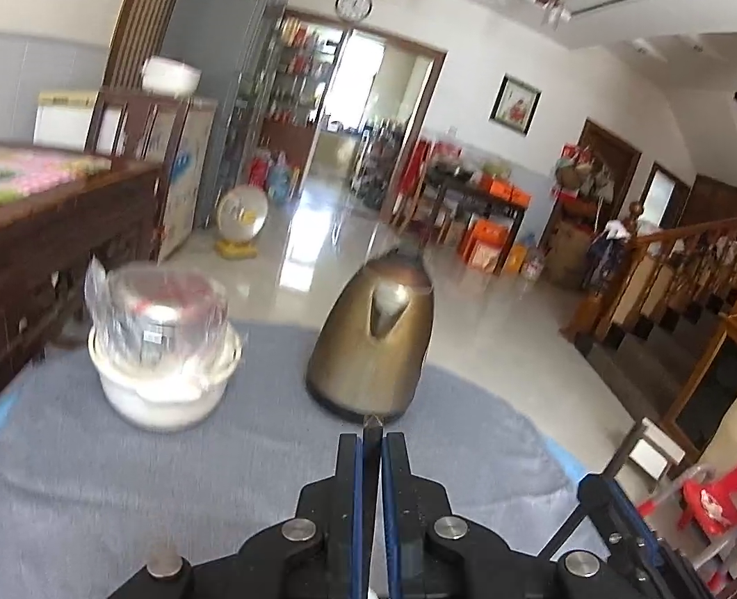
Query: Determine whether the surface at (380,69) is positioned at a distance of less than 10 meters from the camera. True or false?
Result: true
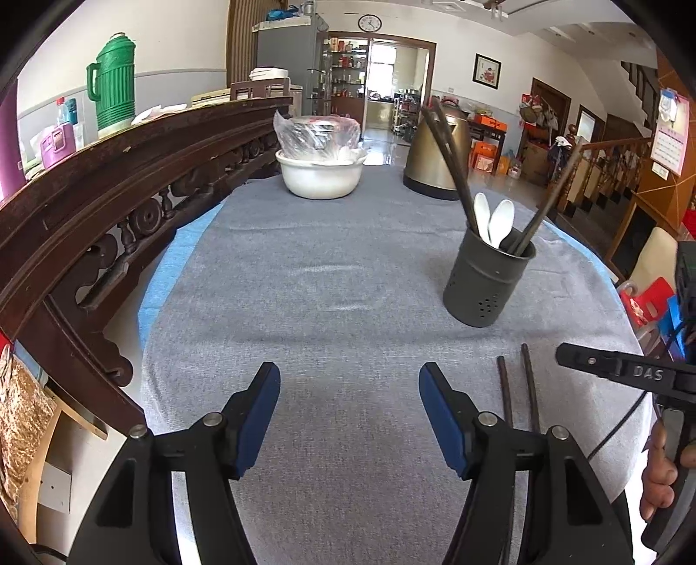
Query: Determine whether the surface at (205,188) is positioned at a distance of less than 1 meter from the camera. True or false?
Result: true
